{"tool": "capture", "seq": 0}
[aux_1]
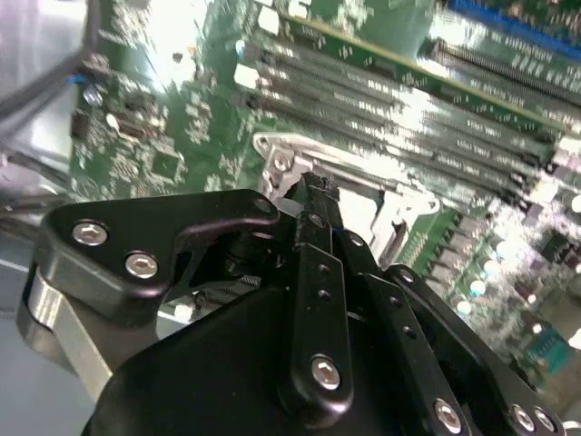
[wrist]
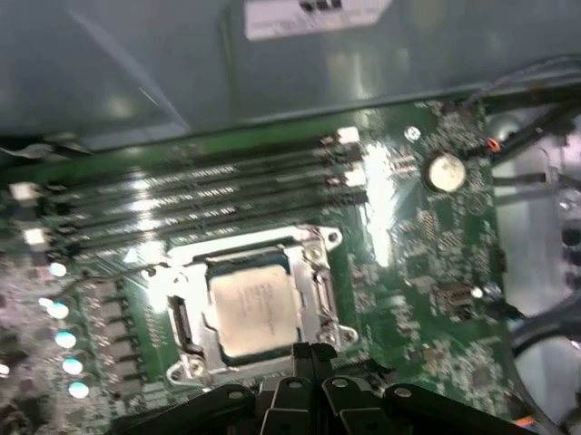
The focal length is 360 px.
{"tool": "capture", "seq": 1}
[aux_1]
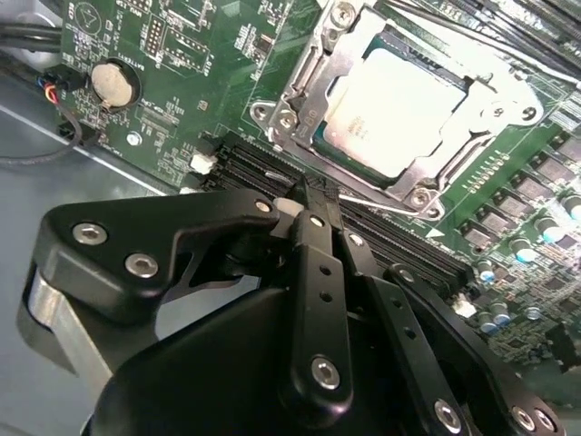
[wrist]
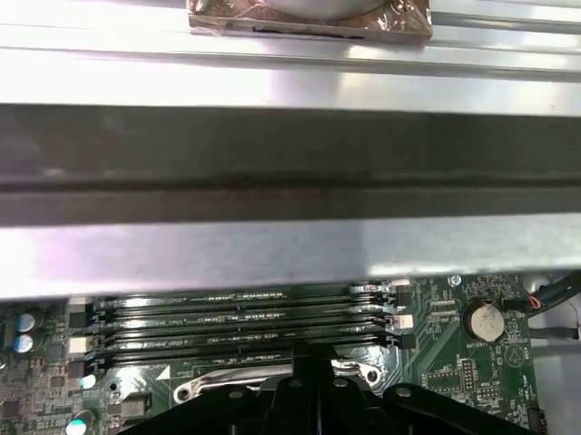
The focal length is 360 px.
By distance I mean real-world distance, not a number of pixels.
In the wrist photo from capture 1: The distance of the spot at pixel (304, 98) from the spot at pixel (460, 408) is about 19.0 centimeters.
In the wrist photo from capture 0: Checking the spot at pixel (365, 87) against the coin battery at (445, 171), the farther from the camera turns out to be the coin battery at (445, 171).
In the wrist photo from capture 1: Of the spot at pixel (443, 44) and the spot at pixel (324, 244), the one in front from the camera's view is the spot at pixel (324, 244).
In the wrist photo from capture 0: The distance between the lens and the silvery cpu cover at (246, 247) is 18.4 centimeters.
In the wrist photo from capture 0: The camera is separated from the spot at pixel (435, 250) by 20.0 centimeters.
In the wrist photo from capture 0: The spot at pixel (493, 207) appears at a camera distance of 20.2 centimeters.
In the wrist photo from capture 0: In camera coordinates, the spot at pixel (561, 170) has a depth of 22.2 centimeters.
